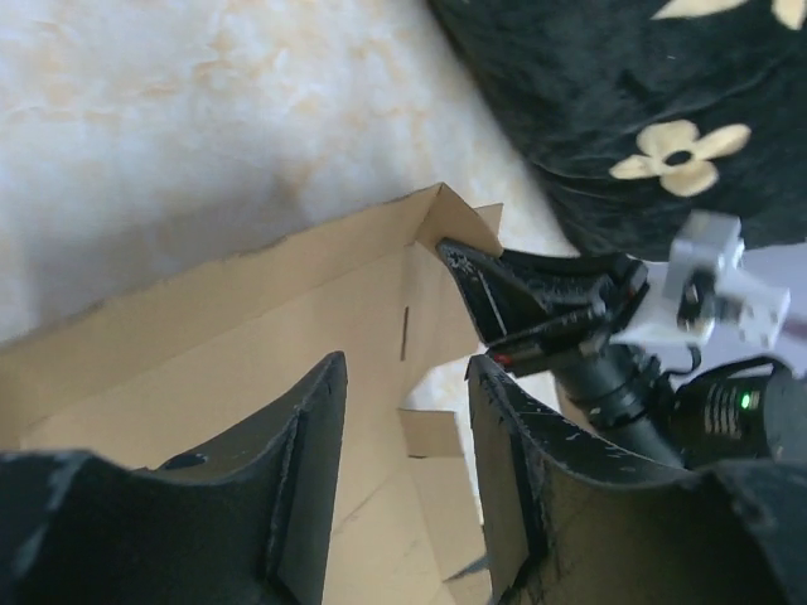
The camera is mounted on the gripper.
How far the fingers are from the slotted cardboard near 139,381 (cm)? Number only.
22.2
